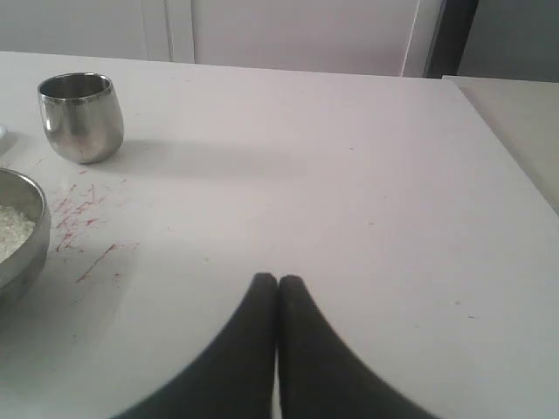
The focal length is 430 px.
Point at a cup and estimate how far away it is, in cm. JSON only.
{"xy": [81, 116], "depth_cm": 41.7}
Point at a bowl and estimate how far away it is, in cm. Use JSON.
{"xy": [21, 230], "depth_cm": 30.0}
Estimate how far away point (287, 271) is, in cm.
33.9
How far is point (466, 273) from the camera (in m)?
0.349
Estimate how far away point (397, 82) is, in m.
0.702
